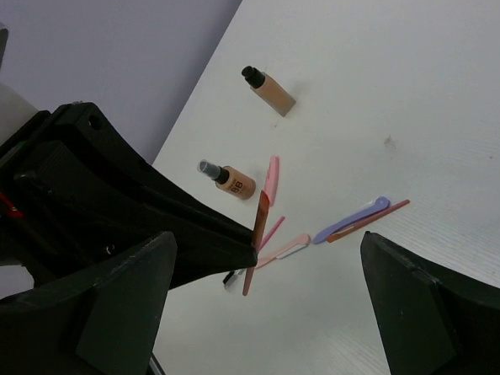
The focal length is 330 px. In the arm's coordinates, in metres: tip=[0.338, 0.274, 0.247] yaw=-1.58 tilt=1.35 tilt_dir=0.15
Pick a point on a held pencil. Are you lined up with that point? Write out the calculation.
Held pencil: at (261, 223)
Spot straight below the gripper: (414, 300)
Error right in the image ≈ -0.030 m
Error up in the image ≈ 0.025 m
Image right, in the arm's axes = (cos(yaw), sin(yaw)) = (cos(-1.58), sin(-1.58)) = (-0.009, -1.000)
Image up, in the arm's axes = (-sin(yaw), cos(yaw)) = (1.000, -0.009)
Move = error right × image right + error up × image up = -0.030 × (-0.009, -1.000) + 0.025 × (1.000, -0.009) = (0.025, 0.030) m
Target = tip + move = (0.338, 0.274) + (0.025, 0.030) = (0.363, 0.304) m
Distance to move = √(0.025² + 0.030²) = 0.039 m
Lined up (within 0.02 m)? 0.039 ≥ 0.02, so no
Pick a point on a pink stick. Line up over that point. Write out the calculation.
Pink stick: at (271, 179)
Spot straight below the gripper: (414, 300)
Error right in the image ≈ -0.167 m
Error up in the image ≈ 0.184 m
Image right, in the arm's axes = (cos(yaw), sin(yaw)) = (cos(-1.58), sin(-1.58)) = (-0.009, -1.000)
Image up, in the arm's axes = (-sin(yaw), cos(yaw)) = (1.000, -0.009)
Move = error right × image right + error up × image up = -0.167 × (-0.009, -1.000) + 0.184 × (1.000, -0.009) = (0.186, 0.165) m
Target = tip + move = (0.338, 0.274) + (0.186, 0.165) = (0.524, 0.439) m
Distance to move = √(0.186² + 0.165²) = 0.249 m
Lined up to begin with (within 0.02 m)? 0.249 ≥ 0.02, so no
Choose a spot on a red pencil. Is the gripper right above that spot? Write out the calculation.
Red pencil: at (375, 217)
Spot straight below the gripper: (414, 300)
Error right in the image ≈ -0.025 m
Error up in the image ≈ 0.091 m
Image right, in the arm's axes = (cos(yaw), sin(yaw)) = (cos(-1.58), sin(-1.58)) = (-0.009, -1.000)
Image up, in the arm's axes = (-sin(yaw), cos(yaw)) = (1.000, -0.009)
Move = error right × image right + error up × image up = -0.025 × (-0.009, -1.000) + 0.091 × (1.000, -0.009) = (0.091, 0.024) m
Target = tip + move = (0.338, 0.274) + (0.091, 0.024) = (0.429, 0.298) m
Distance to move = √(0.091² + 0.024²) = 0.094 m
Lined up (within 0.02 m)? 0.094 ≥ 0.02, so no
